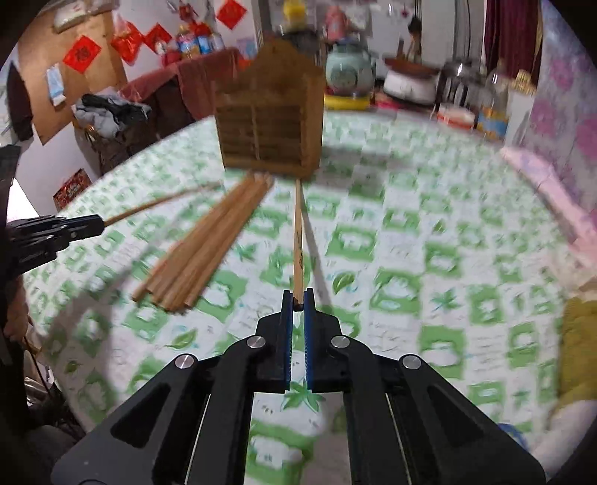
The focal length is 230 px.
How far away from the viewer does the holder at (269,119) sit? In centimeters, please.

approximately 26.3 cm

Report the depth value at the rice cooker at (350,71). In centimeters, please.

approximately 73.3 cm

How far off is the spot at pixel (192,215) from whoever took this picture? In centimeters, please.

approximately 25.8 cm

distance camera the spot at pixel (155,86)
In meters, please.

approximately 1.262 m

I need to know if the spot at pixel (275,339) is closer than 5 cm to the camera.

no

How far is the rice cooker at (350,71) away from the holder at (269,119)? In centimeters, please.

approximately 74.6 cm

